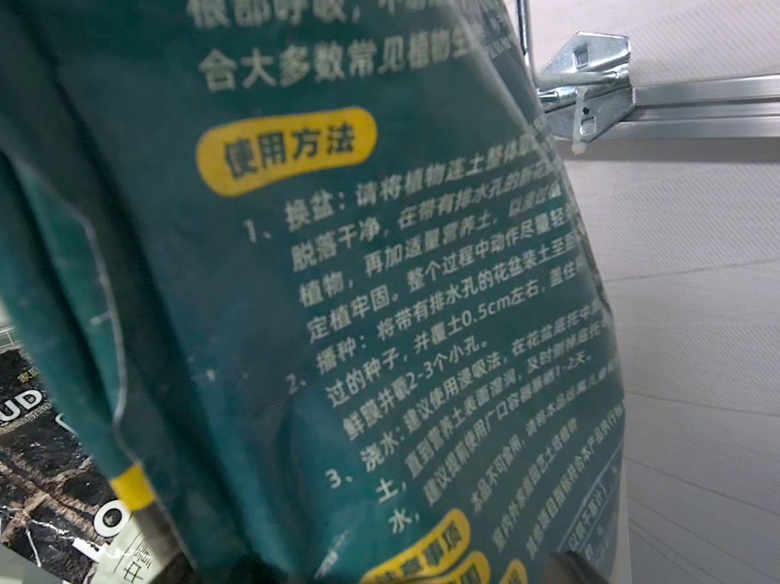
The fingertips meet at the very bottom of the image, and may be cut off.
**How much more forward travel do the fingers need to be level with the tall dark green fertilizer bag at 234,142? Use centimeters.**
1.1 centimeters.

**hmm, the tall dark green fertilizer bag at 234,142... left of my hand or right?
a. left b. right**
a. left

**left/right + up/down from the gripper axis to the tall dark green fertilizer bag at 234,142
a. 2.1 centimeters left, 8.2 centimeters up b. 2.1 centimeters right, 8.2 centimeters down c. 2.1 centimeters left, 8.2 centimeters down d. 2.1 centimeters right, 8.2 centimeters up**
a. 2.1 centimeters left, 8.2 centimeters up

